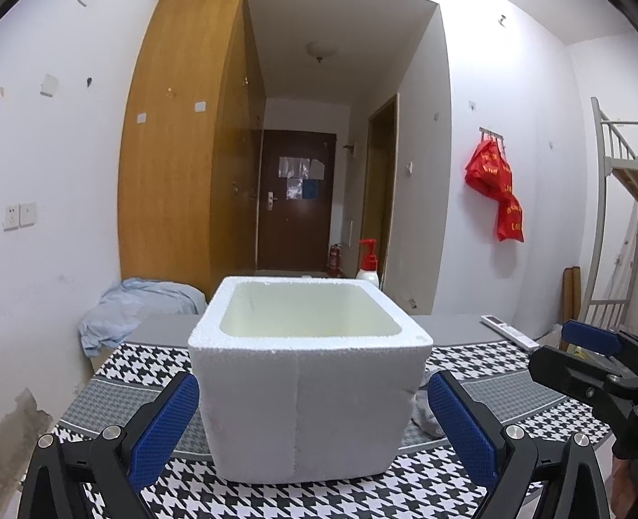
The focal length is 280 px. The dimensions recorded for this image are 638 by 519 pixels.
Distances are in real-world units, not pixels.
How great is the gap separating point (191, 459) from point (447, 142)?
1.712 metres

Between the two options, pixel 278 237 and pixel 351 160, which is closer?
pixel 351 160

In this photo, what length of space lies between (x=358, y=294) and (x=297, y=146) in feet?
12.559

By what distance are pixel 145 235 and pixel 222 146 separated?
0.679 meters

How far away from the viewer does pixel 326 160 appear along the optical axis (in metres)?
3.835

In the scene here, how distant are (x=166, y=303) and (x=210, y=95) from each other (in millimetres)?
1112

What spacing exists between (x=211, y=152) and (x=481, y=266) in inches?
65.55

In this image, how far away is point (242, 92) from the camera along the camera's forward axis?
1.828 metres

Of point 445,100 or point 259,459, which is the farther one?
point 445,100

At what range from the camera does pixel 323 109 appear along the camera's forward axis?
368.9cm

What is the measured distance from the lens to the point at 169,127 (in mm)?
1237

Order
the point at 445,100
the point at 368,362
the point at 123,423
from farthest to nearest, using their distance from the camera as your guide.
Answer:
1. the point at 445,100
2. the point at 123,423
3. the point at 368,362

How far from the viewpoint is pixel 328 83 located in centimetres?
299.7

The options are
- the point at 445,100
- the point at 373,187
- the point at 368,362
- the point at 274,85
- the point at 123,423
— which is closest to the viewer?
the point at 368,362

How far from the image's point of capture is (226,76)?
4.250 feet

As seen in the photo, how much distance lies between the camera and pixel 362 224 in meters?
2.958

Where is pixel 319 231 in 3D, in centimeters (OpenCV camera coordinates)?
(1.1, -41.0, 402.9)

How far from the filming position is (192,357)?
16.2 centimetres

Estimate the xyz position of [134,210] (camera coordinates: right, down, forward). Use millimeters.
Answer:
(-1029, -308, 1298)

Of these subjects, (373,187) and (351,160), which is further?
(351,160)

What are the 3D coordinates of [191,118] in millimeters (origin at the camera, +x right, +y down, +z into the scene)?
(-670, -779, 1246)

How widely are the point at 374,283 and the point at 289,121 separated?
3846 mm

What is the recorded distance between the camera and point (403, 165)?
2.012 meters
